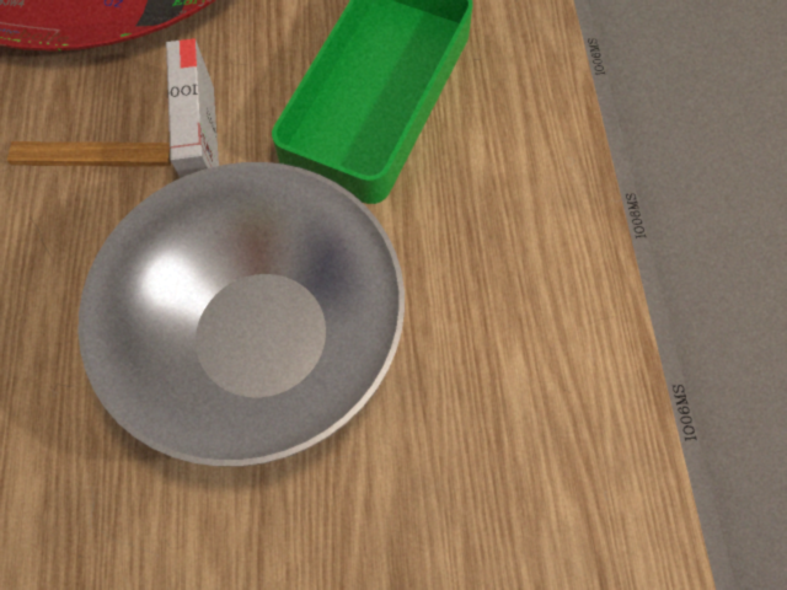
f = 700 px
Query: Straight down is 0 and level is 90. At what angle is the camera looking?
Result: 22°
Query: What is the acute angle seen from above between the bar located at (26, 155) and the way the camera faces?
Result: 89°
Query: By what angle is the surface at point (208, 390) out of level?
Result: 33°
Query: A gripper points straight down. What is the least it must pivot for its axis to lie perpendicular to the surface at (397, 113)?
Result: 0°
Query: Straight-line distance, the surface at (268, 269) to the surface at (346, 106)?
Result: 104 mm
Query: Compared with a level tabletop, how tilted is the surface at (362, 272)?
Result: 47°
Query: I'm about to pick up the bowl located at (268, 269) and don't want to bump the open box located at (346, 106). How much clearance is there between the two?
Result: 22 mm
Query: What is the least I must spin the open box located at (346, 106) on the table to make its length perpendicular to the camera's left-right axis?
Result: 25°
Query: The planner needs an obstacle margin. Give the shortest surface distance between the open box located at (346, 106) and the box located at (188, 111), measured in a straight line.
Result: 31 mm
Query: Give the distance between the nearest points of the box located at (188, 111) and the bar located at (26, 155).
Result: 9 mm
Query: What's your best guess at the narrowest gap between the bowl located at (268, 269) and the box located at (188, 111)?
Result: 13 mm
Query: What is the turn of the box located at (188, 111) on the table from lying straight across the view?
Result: 81°
